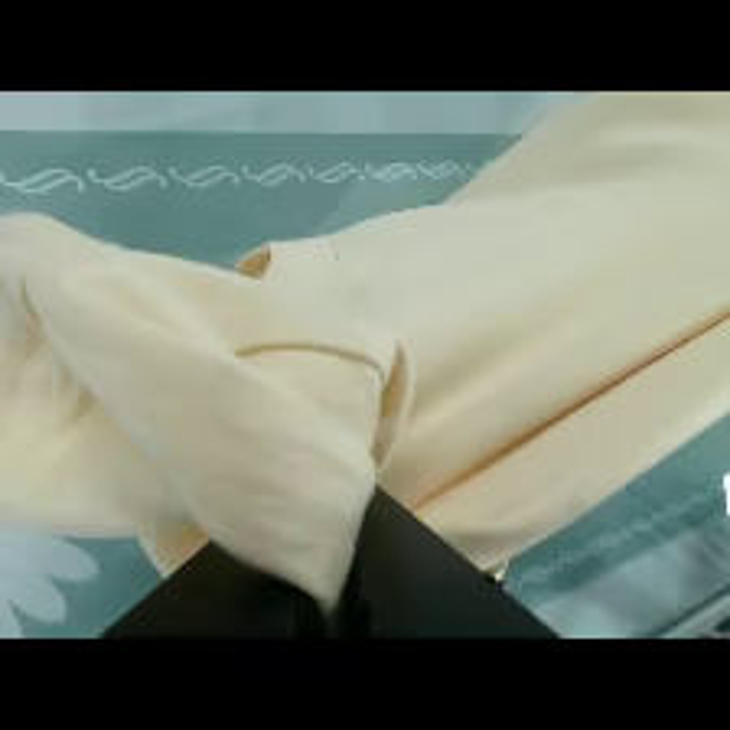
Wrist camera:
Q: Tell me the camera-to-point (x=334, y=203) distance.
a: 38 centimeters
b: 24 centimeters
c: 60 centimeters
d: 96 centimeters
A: a
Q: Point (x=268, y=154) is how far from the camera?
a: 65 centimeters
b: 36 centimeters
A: b
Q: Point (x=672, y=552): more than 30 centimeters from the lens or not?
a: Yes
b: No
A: a
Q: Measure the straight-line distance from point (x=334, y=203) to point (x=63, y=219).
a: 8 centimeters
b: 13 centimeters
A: b
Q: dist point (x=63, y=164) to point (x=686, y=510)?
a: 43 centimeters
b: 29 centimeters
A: a
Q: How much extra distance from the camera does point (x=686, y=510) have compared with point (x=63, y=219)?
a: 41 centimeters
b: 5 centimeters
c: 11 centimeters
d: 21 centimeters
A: d
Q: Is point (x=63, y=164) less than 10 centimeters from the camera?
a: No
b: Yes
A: a
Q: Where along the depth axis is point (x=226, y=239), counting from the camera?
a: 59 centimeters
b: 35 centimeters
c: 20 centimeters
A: b
